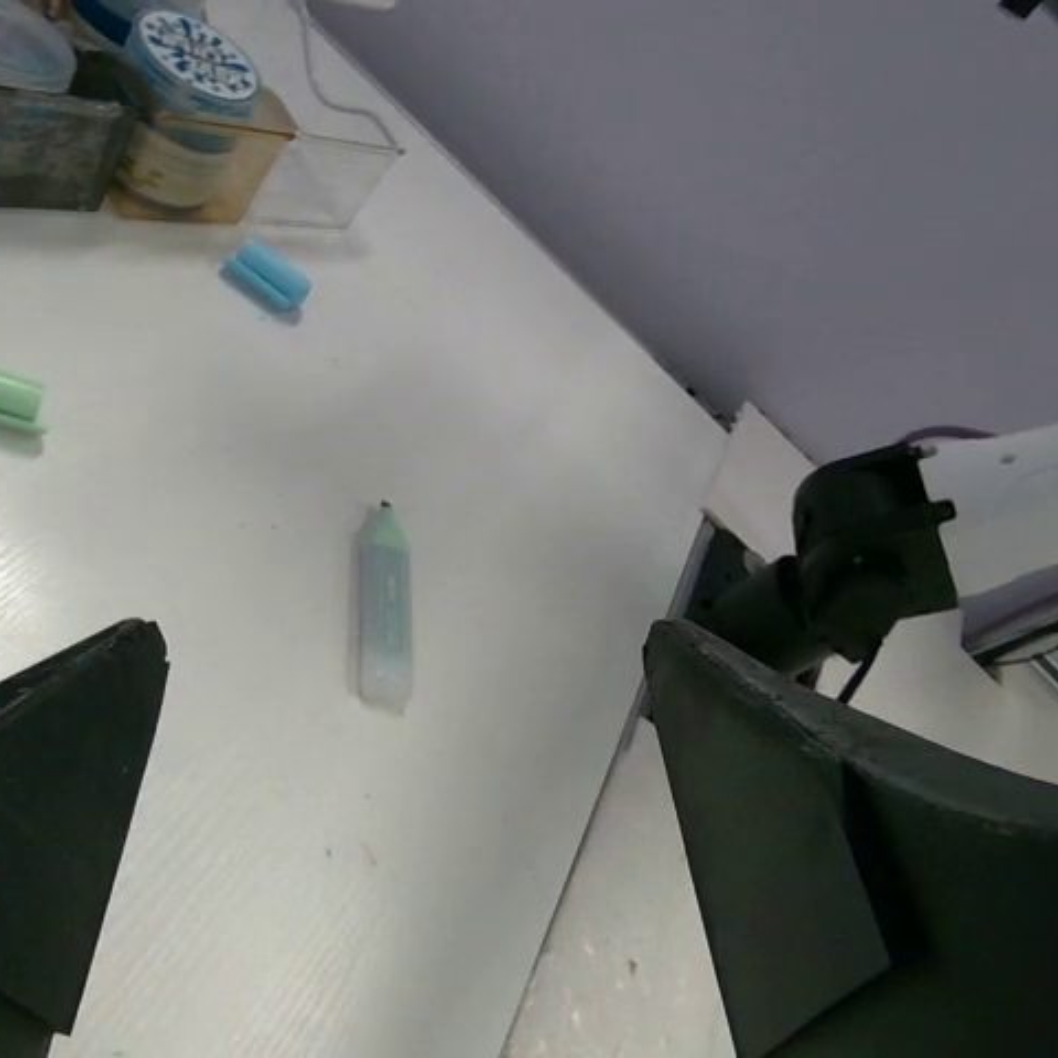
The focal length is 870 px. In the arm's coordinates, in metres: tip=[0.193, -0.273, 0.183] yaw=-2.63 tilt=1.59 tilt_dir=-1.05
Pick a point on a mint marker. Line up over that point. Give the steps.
Mint marker: pixel (382, 545)
Where the gripper would land: (115, 909)
Error right in the image ≈ 0.079 m
Error up in the image ≈ 0.170 m
Image right, in the arm's axes = (cos(yaw), sin(yaw)) = (cos(-2.63), sin(-2.63)) = (-0.872, -0.490)
Image up, in the arm's axes = (-sin(yaw), cos(yaw)) = (0.490, -0.872)
Move = error right × image right + error up × image up = 0.079 × (-0.872, -0.490) + 0.170 × (0.490, -0.872) = (0.014, -0.187) m
New position = tip + move = (0.193, -0.273) + (0.014, -0.187) = (0.207, -0.460) m
Length of the move = √(0.014² + (-0.187)²) = 0.188 m
Lined up already (within 0.02 m)? 0.188 ≥ 0.02, so no
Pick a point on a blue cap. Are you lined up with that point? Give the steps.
Blue cap: pixel (261, 270)
Where the gripper would land: (115, 909)
Error right in the image ≈ -0.003 m
Error up in the image ≈ 0.313 m
Image right, in the arm's axes = (cos(yaw), sin(yaw)) = (cos(-2.63), sin(-2.63)) = (-0.872, -0.490)
Image up, in the arm's axes = (-sin(yaw), cos(yaw)) = (0.490, -0.872)
Move = error right × image right + error up × image up = -0.003 × (-0.872, -0.490) + 0.313 × (0.490, -0.872) = (0.156, -0.271) m
New position = tip + move = (0.193, -0.273) + (0.156, -0.271) = (0.349, -0.544) m
Length of the move = √(0.156² + (-0.271)²) = 0.313 m
Lined up (within 0.02 m)? 0.313 ≥ 0.02, so no
